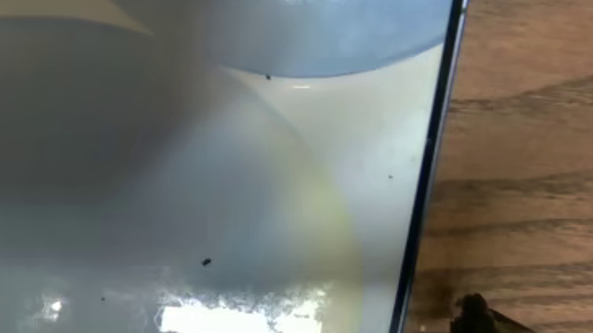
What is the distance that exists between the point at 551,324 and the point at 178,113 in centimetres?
8.7

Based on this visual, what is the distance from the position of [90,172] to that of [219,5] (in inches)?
1.23

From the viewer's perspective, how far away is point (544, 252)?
0.356 feet

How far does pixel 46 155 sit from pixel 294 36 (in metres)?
0.04

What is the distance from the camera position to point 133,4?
69mm

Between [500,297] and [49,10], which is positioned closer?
[49,10]

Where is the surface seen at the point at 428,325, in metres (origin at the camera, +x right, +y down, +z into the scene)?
(0.025, 0.031, 0.110)

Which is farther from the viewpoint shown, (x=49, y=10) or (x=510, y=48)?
(x=510, y=48)

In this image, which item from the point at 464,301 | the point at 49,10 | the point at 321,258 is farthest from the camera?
the point at 464,301

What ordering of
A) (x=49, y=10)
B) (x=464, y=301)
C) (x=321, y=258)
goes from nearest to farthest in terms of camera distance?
(x=49, y=10) < (x=321, y=258) < (x=464, y=301)

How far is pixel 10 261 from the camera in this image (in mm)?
79

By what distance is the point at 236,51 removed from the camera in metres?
0.07

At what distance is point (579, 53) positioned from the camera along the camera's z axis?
9.5 cm

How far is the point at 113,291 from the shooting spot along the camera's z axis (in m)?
0.08

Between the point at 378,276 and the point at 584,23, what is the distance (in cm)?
5.3

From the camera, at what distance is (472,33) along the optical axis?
8.9 cm

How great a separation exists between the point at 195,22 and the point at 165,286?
0.04 metres

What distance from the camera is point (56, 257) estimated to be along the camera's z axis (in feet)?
0.26

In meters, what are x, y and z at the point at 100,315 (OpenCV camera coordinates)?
(-0.032, 0.025, 0.084)

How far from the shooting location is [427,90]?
0.08 metres

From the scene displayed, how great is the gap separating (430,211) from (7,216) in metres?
0.07

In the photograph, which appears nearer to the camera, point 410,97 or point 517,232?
point 410,97

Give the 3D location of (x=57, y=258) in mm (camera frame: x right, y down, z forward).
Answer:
(-38, 15, 80)
